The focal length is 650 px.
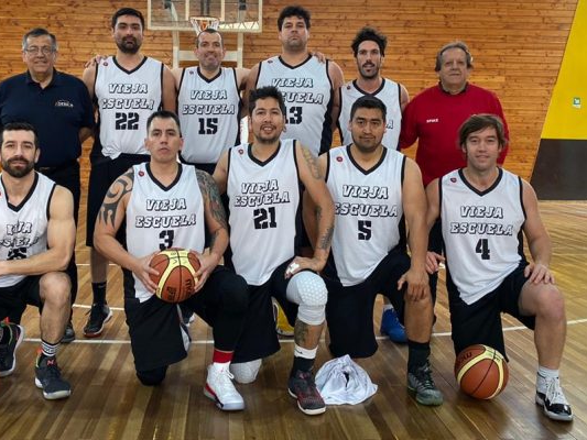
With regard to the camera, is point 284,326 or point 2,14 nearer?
point 284,326

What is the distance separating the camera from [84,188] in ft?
41.2

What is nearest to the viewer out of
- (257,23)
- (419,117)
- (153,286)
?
(153,286)

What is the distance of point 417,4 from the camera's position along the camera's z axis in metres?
12.7

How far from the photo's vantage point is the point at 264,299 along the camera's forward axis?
3255 millimetres

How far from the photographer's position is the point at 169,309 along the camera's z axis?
3.16 meters

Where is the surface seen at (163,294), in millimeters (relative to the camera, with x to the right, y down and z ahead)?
(-600, 343, 2971)

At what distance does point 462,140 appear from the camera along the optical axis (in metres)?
3.29

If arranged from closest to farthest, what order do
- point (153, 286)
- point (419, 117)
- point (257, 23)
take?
1. point (153, 286)
2. point (419, 117)
3. point (257, 23)

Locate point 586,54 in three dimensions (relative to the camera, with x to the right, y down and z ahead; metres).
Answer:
(5.90, -3.35, 13.56)

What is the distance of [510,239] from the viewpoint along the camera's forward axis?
3.24 m

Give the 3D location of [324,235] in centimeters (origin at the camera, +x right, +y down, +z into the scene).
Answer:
(15, 8, 328)

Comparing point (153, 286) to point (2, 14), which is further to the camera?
point (2, 14)

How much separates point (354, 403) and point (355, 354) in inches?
11.4

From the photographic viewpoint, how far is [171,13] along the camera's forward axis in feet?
37.9

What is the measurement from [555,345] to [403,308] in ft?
2.45

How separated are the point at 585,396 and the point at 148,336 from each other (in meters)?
2.13

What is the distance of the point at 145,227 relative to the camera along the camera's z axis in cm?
323

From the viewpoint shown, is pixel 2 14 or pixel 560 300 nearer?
pixel 560 300

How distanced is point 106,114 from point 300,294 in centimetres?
184

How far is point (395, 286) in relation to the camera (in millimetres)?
3294

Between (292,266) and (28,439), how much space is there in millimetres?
1401

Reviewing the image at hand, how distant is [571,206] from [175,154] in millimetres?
11636
